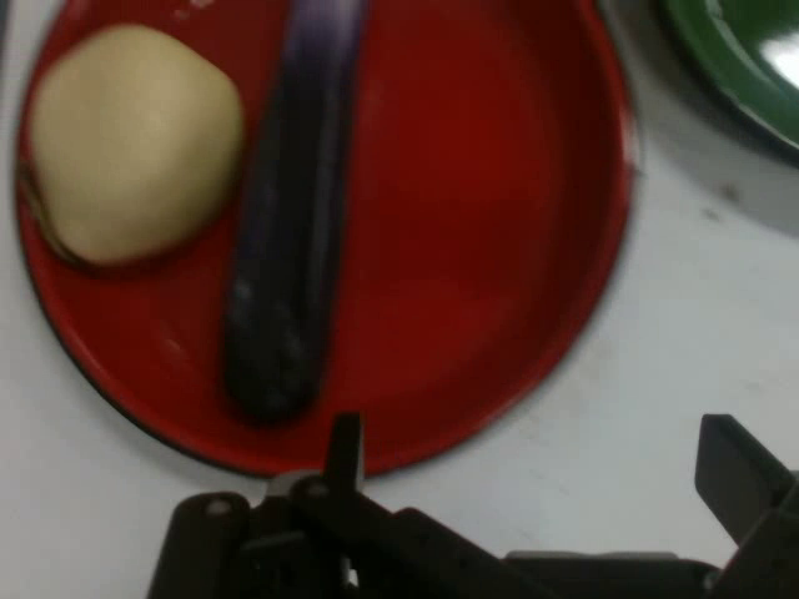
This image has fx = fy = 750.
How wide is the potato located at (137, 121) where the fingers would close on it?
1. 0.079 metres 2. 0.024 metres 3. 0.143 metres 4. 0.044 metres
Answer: 1
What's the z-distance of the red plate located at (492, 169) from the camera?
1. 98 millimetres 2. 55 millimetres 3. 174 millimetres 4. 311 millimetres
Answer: 4
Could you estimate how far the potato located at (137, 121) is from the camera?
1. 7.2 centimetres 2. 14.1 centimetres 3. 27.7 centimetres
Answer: 3
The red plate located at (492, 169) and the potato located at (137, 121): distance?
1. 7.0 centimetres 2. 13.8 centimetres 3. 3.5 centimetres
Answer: 2
